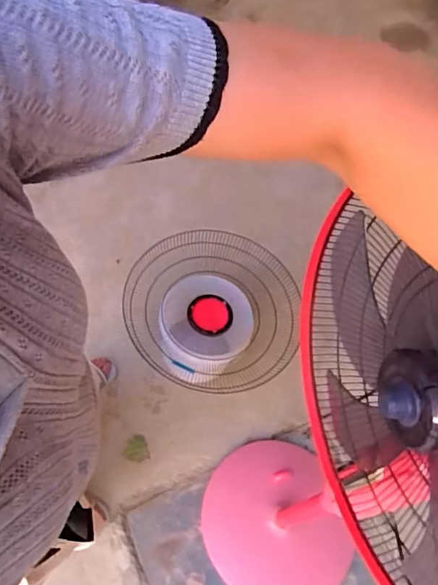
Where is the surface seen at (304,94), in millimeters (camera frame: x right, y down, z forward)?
(45, -106, 267)

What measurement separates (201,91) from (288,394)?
1.351 metres

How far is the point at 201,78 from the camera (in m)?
0.235

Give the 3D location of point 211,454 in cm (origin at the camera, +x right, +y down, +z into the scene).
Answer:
(-2.5, 47.9, 142.4)

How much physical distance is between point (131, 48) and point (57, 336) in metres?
0.161

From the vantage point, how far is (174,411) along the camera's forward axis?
149.7cm

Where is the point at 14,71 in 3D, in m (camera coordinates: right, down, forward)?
(-0.082, -0.089, 0.187)

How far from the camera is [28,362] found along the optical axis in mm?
246

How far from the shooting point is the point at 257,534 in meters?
1.283

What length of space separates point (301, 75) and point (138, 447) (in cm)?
129.0

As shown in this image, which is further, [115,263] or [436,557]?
[115,263]

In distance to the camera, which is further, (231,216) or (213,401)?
(231,216)

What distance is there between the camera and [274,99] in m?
0.264

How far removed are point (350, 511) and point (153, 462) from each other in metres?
0.837

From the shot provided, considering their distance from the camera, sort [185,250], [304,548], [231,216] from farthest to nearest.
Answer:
[231,216], [185,250], [304,548]

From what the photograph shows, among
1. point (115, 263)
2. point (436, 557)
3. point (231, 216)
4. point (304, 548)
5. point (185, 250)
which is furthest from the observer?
point (231, 216)

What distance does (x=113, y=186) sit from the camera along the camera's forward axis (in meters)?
1.807

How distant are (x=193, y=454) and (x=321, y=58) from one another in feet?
4.307

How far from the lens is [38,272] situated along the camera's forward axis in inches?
10.29

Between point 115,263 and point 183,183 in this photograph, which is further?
point 183,183

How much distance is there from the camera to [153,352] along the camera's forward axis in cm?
130.7

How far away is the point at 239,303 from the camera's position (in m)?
1.358

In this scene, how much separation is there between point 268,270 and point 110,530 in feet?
2.782
